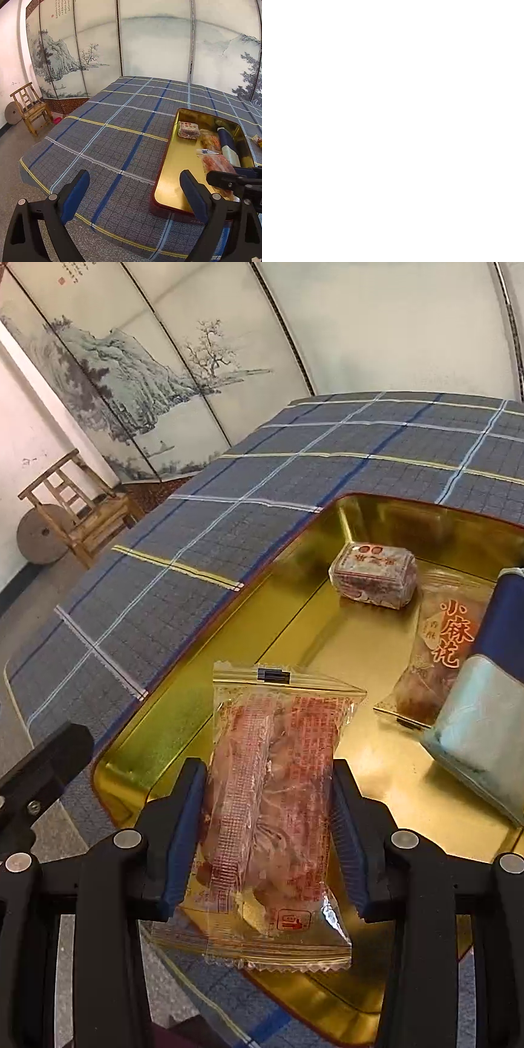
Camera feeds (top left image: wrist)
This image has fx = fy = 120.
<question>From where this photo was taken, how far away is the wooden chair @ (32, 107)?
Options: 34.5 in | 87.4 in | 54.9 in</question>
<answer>54.9 in</answer>
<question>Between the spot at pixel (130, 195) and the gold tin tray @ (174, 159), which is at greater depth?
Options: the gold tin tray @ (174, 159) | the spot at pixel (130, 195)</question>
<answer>the gold tin tray @ (174, 159)</answer>
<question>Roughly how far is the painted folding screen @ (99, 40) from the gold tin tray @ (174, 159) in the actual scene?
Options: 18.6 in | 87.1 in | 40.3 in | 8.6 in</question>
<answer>40.3 in</answer>
